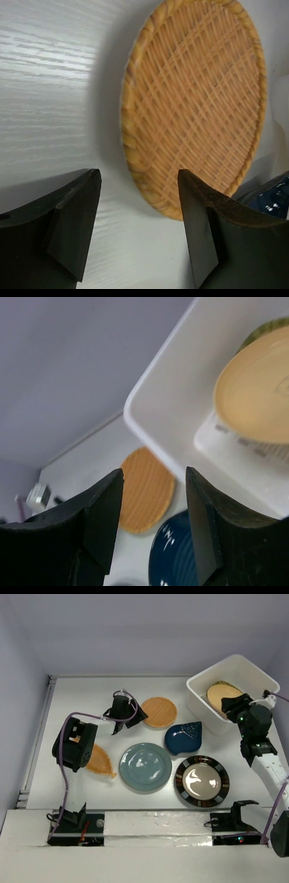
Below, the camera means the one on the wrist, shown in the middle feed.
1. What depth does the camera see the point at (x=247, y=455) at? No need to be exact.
351mm
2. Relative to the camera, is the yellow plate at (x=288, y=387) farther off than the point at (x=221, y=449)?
no
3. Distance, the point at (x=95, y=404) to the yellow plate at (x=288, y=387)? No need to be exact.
500mm
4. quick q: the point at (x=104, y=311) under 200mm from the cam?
no
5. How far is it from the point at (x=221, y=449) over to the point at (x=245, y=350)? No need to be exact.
157mm
